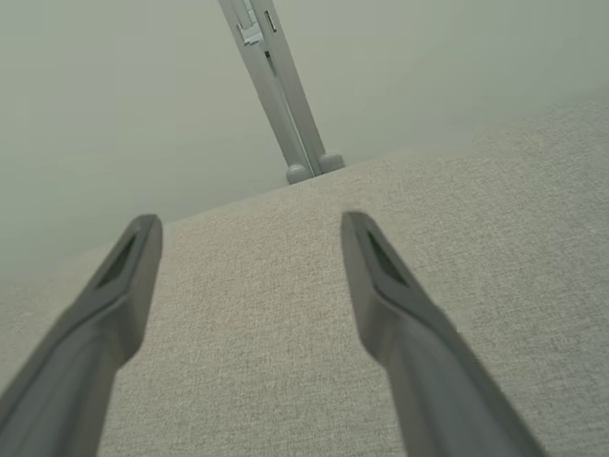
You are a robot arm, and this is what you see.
When you look at this photo, can you tell me which of the two, the point at (x=285, y=402) or the point at (x=236, y=171), is positioned farther away from the camera that took it?
A) the point at (x=236, y=171) B) the point at (x=285, y=402)
Answer: A) the point at (x=236, y=171)
Let me know the depth of the point at (x=231, y=275).
A) 36.9 centimeters B) 22.6 centimeters
Answer: A) 36.9 centimeters
between the point at (x=457, y=369) and the point at (x=537, y=272) which is further from camera
A) the point at (x=537, y=272) B) the point at (x=457, y=369)
Answer: A) the point at (x=537, y=272)
How far is the point at (x=607, y=260) away from the point at (x=285, y=402)?
A) 36.2 centimeters B) 19.5 centimeters
Answer: B) 19.5 centimeters
The point at (x=607, y=260) is how far from the camera?
A) 56.1 centimeters B) 27.7 centimeters C) 230.6 centimeters D) 113.8 centimeters
Answer: B) 27.7 centimeters
Give the depth of the point at (x=274, y=70) relative to the camera.
A) 66.2 centimeters B) 40.6 centimeters
Answer: A) 66.2 centimeters
Give me the direct distance from the point at (x=537, y=272) to the point at (x=457, y=369).
A) 13.7 centimeters B) 23.5 centimeters C) 4.7 centimeters D) 8.0 centimeters
Answer: B) 23.5 centimeters
Give me the direct distance from the point at (x=274, y=70) to the point at (x=236, y=171).
A) 31.3 centimeters B) 18.2 centimeters C) 6.2 centimeters D) 10.6 centimeters
Answer: B) 18.2 centimeters
